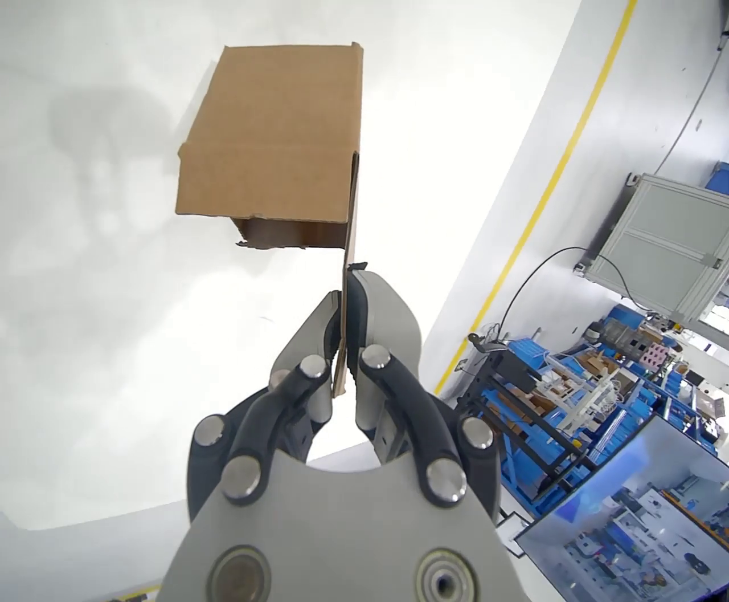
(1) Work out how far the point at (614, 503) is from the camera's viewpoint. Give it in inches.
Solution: approximately 57 inches
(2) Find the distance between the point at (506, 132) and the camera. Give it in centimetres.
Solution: approximately 33 centimetres
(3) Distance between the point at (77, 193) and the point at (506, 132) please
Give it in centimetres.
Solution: approximately 44 centimetres
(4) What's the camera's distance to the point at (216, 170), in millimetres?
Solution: approximately 112 millimetres
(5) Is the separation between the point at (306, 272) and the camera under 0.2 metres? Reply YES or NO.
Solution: NO
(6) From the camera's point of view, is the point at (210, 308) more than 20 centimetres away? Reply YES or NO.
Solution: YES
